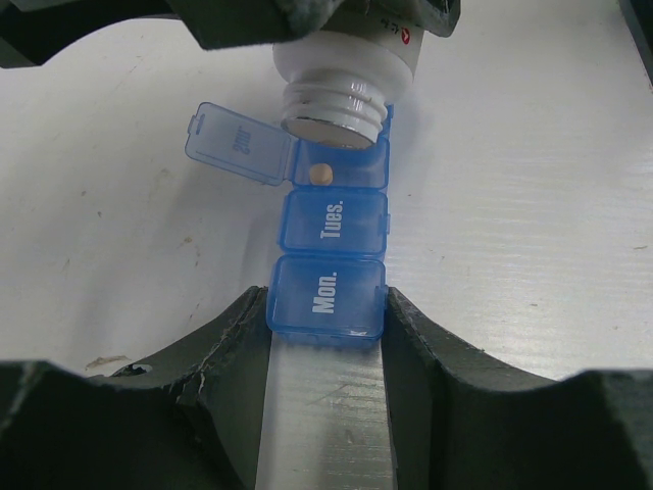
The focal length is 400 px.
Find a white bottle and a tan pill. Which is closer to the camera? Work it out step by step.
White bottle: pixel (350, 68), depth ≈ 12.6 cm
Tan pill: pixel (320, 170), depth ≈ 16.0 cm
Comparison: 12.6 < 16.0
Closer to the camera: white bottle
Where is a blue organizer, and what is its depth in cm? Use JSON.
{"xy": [328, 295], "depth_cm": 13.3}
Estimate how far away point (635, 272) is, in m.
0.15
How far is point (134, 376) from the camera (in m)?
0.07
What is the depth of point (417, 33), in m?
0.13
